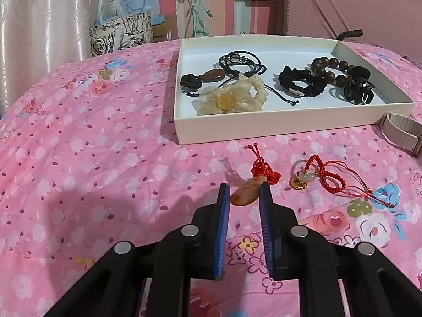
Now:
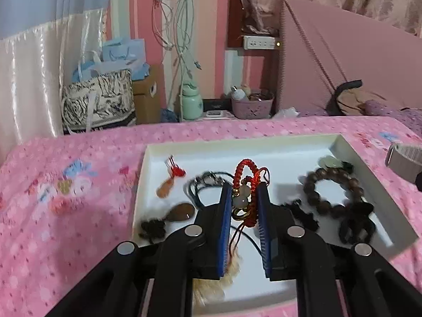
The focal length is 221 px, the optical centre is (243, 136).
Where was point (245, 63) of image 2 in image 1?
[252, 12]
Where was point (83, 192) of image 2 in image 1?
[122, 78]
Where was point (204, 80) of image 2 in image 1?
[215, 27]
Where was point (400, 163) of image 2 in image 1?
moved
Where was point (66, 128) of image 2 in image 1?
hidden
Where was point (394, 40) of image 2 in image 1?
out of view
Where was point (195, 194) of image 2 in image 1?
[224, 66]
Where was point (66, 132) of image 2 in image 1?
hidden
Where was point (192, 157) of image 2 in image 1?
[219, 50]
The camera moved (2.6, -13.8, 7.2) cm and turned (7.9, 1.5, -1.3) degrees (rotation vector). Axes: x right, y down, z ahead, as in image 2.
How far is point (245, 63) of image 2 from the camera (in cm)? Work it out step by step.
Match in image 1: (252, 12)
Lens distortion: too large to triangulate
Depth by eye ≈ 101.9 cm
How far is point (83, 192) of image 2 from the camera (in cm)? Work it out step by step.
Match in image 1: (122, 78)
Lens distortion: too large to triangulate
Depth by eye ≈ 24.7 cm
